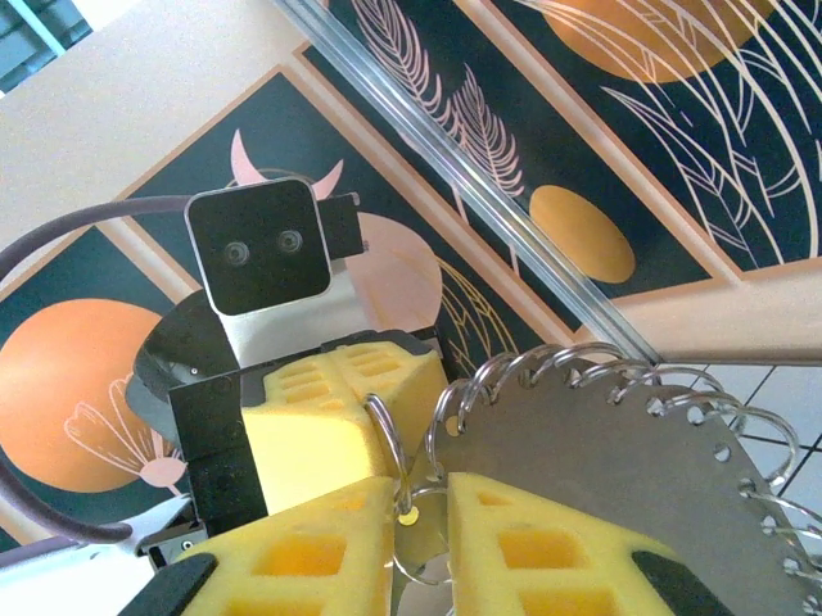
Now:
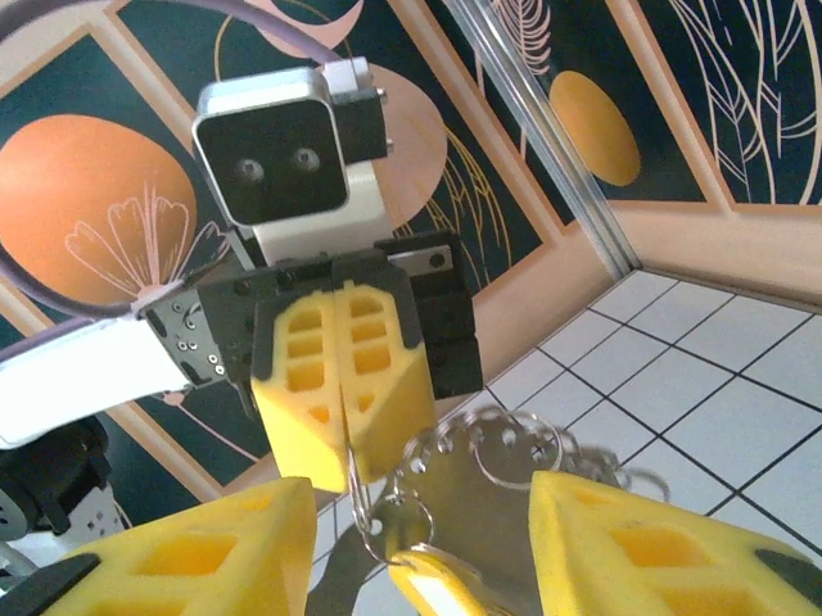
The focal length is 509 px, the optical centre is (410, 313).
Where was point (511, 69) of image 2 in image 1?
[489, 197]
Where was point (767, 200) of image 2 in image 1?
[774, 262]
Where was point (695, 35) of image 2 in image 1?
[655, 126]
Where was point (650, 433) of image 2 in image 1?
hidden
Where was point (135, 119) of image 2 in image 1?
[136, 295]
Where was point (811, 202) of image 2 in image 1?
[821, 252]
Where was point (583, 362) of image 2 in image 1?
hidden
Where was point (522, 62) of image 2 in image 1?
[497, 188]
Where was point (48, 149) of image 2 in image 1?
[51, 335]
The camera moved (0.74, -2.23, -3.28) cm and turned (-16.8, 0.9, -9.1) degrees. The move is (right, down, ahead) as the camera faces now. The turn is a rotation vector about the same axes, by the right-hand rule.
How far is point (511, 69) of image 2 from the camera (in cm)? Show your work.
Match in image 1: (489, 197)
Lens distortion: small
With the camera's turn undone = (489, 197) rotated by (16.8, -0.9, 9.1) degrees = (522, 41)
Parallax in y = 41 - 69 = -28 px
Pixels from centre = 41 - 313 = -272 px
Depth = (focal length × move down - pixels from centre × move ahead) / parallax = (509 × (-2.23) - (-272) × (-3.28)) / (-28) = (-1135.07 - 892.16) / (-28) = -2027.23 / (-28) = 72.4 cm
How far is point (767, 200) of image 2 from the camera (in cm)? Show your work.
Match in image 1: (774, 262)
Lens distortion: small
With the camera's turn undone = (774, 262) rotated by (16.8, -0.9, 9.1) degrees = (798, 167)
Parallax in y = 167 - 200 = -33 px
Pixels from centre = 167 - 313 = -146 px
Depth = (focal length × move down - pixels from centre × move ahead) / parallax = (509 × (-2.23) - (-146) × (-3.28)) / (-33) = (-1135.07 - 478.88) / (-33) = -1613.95 / (-33) = 48.9 cm
